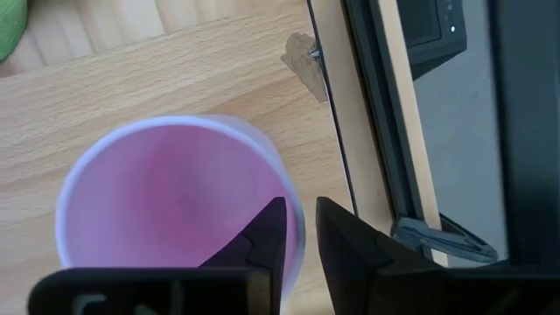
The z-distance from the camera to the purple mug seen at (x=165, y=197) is 15.7cm.
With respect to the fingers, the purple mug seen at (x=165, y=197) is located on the left.
